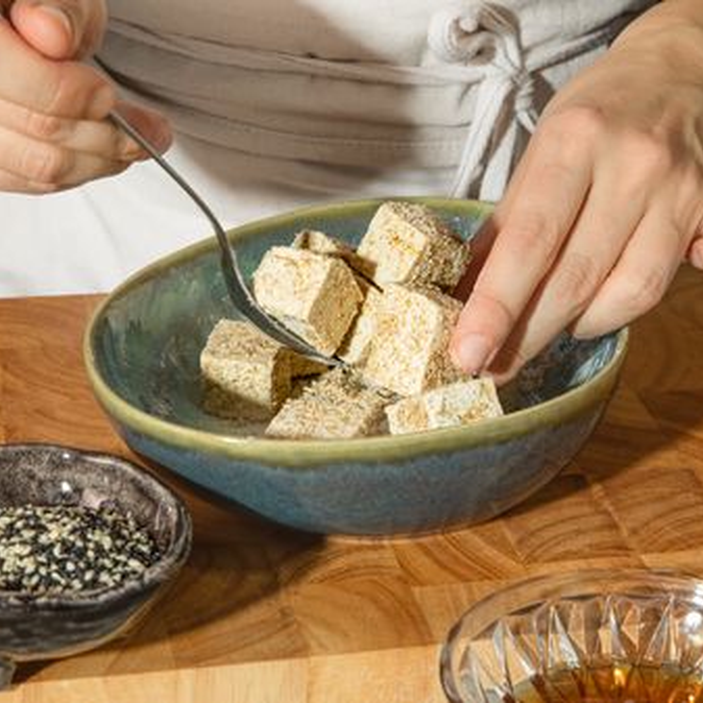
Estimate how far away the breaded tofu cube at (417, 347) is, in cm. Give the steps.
Edges: (410, 284), (410, 396)
Real span ≈ 4.1 cm
Span in the image = 396 - 284 = 112 px
Focal length ≈ 2810 px
Depth = focal length × real span / span in the image = 2810 × 4.1 / 112 = 102.9 cm
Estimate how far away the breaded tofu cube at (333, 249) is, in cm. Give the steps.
Edges: (291, 242), (366, 273)
Real span ≈ 3.2 cm
Span in the image = √((366 - 291)² + (273 - 242)²) = 81 px
Depth = focal length × real span / span in the image = 2810 × 3.2 / 81 = 111.0 cm
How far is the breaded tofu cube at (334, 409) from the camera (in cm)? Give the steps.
Edges: (267, 426), (386, 426)
Real span ≈ 4.4 cm
Span in the image = 386 - 267 = 119 px
Depth = focal length × real span / span in the image = 2810 × 4.4 / 119 = 103.9 cm
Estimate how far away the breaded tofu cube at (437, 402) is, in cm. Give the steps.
Edges: (386, 418), (498, 395)
Real span ≈ 4.1 cm
Span in the image = √((498 - 386)² + (418 - 395)²) = 114 px
Depth = focal length × real span / span in the image = 2810 × 4.1 / 114 = 101.1 cm
